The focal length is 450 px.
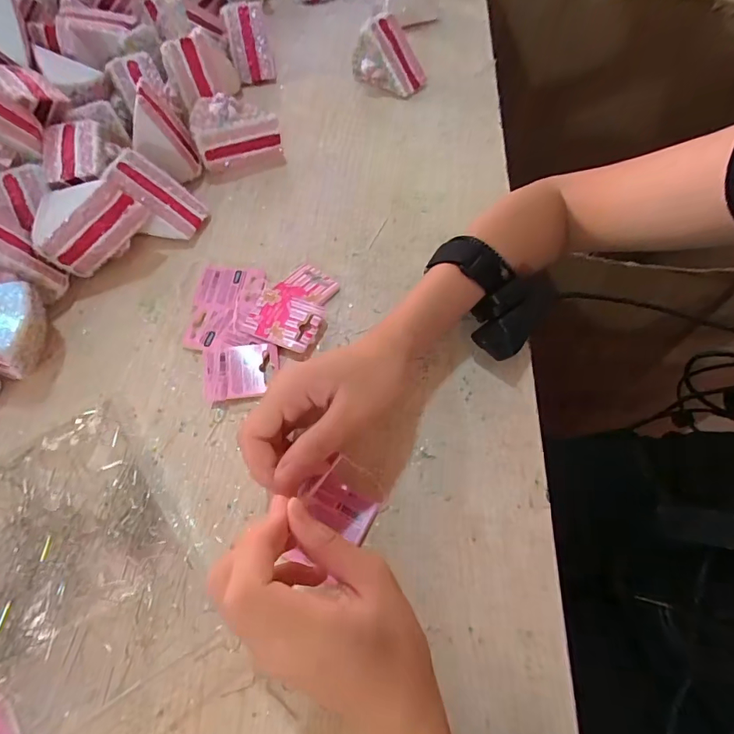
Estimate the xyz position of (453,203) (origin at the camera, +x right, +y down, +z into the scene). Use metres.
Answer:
(0.090, -0.168, 0.462)

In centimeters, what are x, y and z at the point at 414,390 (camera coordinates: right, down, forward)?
(3.7, 1.8, 34.8)

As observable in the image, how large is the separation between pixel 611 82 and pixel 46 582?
3.784ft

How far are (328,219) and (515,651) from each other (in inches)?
15.37

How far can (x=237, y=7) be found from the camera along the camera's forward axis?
548 millimetres

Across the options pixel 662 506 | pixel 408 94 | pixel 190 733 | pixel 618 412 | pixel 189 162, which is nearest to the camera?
pixel 190 733

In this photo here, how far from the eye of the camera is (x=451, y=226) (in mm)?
444

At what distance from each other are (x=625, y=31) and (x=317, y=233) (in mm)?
788

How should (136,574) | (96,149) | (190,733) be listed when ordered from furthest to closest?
(96,149)
(136,574)
(190,733)

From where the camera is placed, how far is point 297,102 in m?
0.562

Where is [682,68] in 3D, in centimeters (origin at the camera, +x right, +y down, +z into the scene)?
(59.0, -55.8, 83.8)

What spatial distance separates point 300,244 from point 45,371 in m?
0.245

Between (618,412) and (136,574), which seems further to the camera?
(618,412)

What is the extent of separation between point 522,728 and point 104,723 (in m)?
0.229

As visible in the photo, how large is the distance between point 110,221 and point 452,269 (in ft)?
0.970

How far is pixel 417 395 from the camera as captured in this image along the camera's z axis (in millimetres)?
347

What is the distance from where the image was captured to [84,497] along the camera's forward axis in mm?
311

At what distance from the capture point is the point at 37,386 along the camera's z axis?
1.196ft

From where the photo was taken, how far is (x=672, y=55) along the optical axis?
0.827m

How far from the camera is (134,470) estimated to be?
0.323 m

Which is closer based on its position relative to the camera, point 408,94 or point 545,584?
point 545,584

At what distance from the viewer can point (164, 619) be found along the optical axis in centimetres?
26.9

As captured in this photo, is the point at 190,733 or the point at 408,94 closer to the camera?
the point at 190,733
